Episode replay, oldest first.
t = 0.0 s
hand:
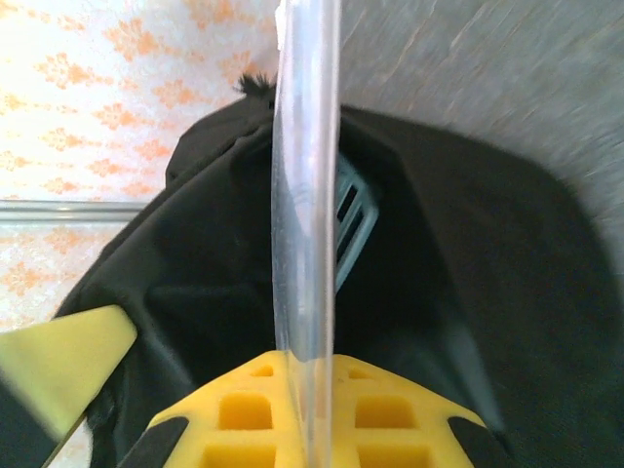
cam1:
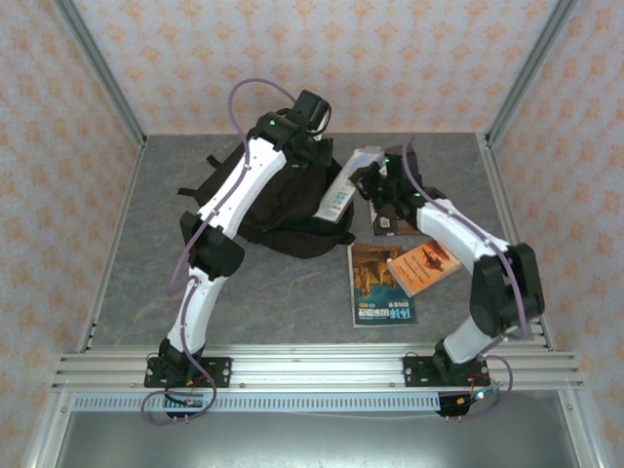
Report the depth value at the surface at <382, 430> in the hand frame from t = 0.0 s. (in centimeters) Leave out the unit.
6.0
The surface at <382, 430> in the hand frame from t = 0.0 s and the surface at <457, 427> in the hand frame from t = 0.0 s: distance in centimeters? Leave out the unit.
1.2
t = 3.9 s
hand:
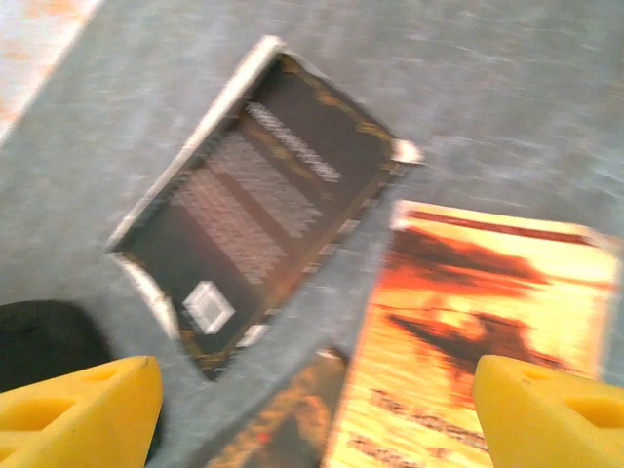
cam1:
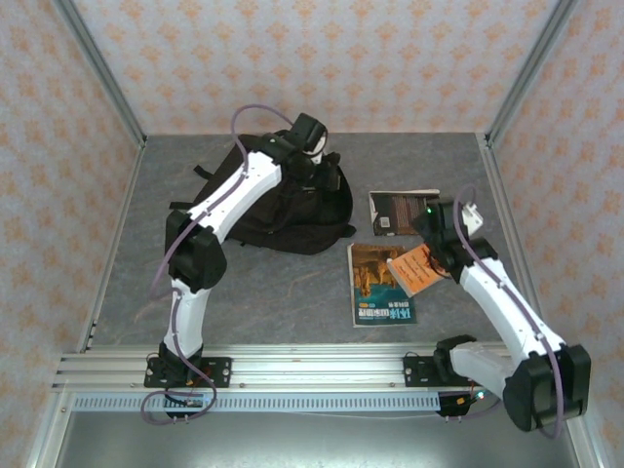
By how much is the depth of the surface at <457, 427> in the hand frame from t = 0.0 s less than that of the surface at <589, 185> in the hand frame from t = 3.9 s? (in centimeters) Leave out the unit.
13.7
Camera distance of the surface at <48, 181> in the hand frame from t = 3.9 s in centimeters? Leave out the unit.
39.2
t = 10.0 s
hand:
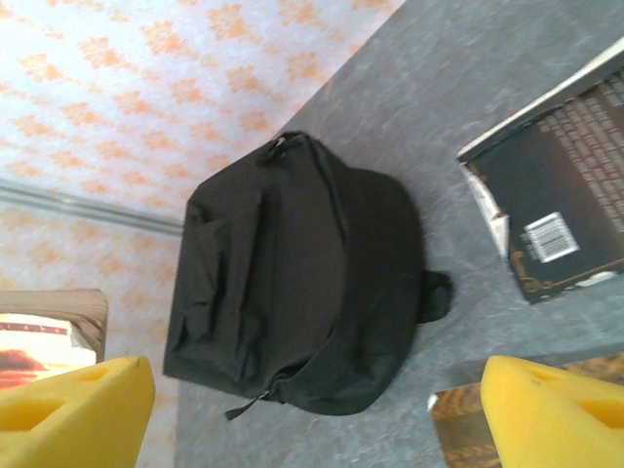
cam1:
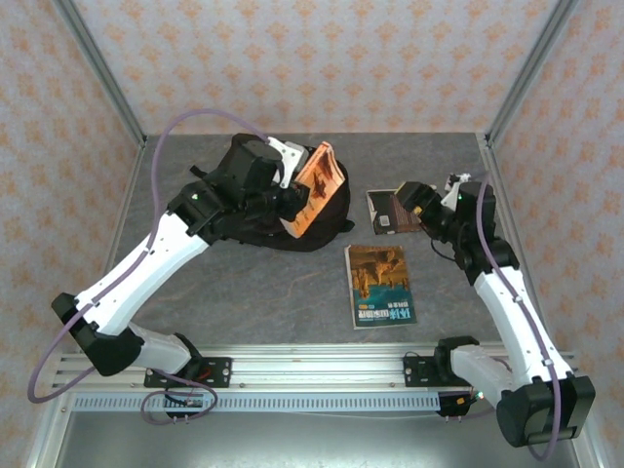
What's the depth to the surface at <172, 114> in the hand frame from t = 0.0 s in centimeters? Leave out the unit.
53.2
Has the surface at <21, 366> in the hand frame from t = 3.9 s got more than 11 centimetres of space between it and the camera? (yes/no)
Yes
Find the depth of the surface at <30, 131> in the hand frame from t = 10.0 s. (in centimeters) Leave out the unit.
65.2
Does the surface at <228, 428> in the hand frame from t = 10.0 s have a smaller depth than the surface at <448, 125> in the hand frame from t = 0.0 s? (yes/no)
No
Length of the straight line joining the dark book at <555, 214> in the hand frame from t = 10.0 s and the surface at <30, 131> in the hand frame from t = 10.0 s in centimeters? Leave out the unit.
78.3
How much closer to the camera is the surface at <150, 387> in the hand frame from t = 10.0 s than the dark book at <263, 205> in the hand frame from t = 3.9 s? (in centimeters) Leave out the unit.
16.9
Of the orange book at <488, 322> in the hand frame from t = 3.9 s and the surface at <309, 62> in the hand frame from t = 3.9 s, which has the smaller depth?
orange book at <488, 322> in the hand frame from t = 3.9 s
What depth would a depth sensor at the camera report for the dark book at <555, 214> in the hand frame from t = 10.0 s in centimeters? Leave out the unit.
27.3
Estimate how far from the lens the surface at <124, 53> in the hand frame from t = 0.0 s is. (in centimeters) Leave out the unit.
42.1
